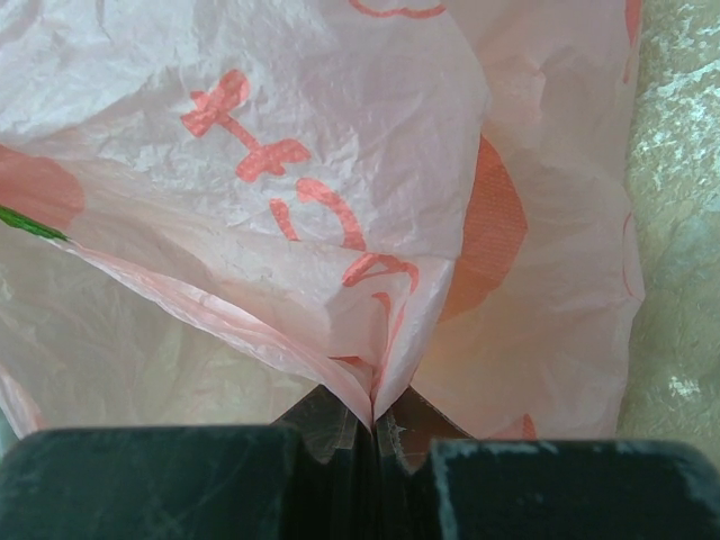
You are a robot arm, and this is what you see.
Please report the distance between the lens and the plastic bag seen at 226,169. Report lengths in meters.
Answer: 0.144 metres or so.
Tell me how far it is between the plastic bag seen at 226,169 and the spot at 521,230. Report lengths in meters.
Answer: Approximately 0.123 metres.
What depth does the camera see the spot at 627,123 at (meters)?
Answer: Roughly 0.196 metres.
